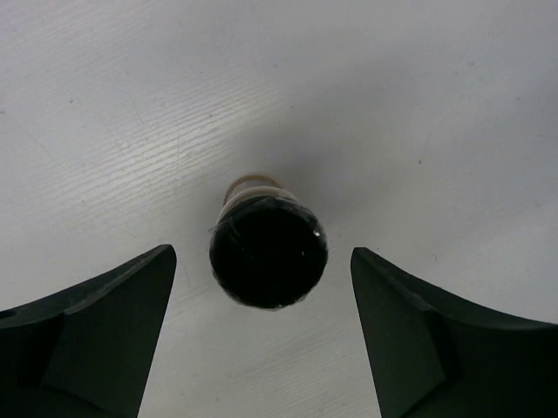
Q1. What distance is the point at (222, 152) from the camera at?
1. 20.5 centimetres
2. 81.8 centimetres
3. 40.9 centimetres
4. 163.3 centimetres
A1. 1

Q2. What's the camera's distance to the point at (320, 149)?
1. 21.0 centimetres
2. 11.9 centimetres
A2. 1

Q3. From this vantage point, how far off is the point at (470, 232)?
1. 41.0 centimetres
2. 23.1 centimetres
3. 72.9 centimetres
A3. 2

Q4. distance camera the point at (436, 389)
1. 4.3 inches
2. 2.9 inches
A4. 2

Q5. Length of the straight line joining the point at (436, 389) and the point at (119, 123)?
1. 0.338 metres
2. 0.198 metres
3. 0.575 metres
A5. 2

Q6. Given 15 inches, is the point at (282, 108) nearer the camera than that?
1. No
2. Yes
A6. 2

